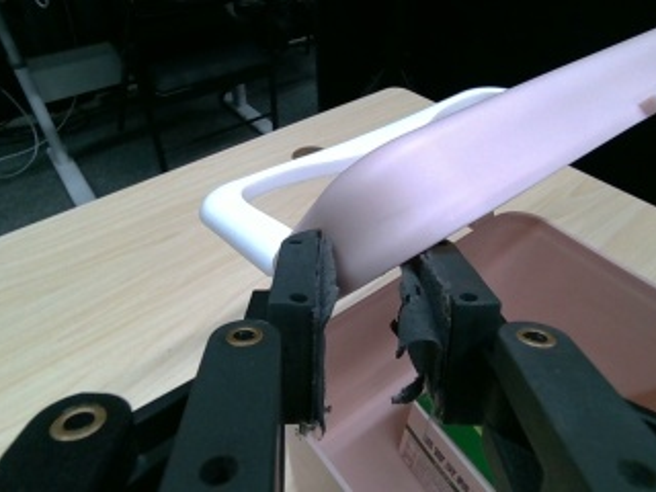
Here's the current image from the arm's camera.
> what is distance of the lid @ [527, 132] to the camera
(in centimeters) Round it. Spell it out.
Ten centimetres.
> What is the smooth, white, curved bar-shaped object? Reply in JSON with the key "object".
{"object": "handle"}
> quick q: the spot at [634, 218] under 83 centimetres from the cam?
Yep.
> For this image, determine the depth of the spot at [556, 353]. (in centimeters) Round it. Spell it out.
Seven centimetres.
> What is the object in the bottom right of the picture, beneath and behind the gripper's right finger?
It is an open pink plastic container.
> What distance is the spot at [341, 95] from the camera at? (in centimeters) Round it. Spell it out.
One hundred forty-four centimetres.
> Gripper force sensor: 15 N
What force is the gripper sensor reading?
The gripper force sensor reads 15 N.
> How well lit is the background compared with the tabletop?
Much darker than the tabletop.
